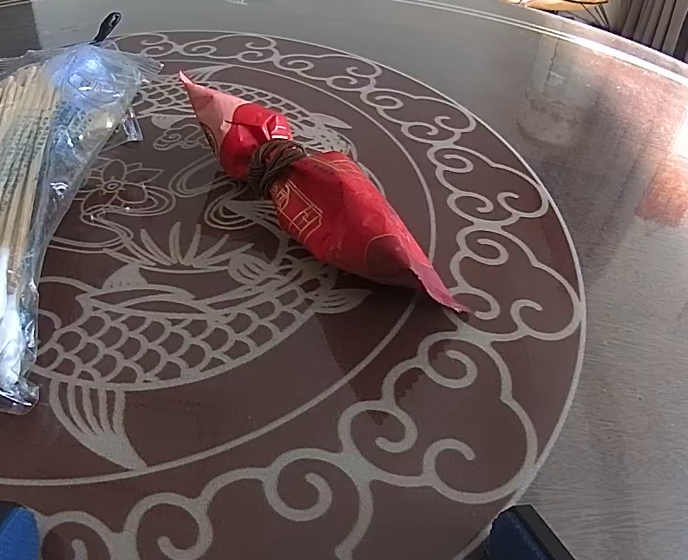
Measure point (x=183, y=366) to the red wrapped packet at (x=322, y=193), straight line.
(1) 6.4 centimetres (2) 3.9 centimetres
1
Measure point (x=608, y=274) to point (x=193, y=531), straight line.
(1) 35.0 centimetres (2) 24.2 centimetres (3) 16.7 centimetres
3
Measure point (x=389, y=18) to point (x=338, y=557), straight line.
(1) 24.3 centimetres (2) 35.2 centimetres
2
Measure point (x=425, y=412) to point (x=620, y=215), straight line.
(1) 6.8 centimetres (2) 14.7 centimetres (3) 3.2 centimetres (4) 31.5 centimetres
2
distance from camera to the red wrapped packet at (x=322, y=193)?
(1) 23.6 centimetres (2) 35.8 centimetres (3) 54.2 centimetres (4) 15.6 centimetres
4
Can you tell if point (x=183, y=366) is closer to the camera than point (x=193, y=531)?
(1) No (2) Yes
1
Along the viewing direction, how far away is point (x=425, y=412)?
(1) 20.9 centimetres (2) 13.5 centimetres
2
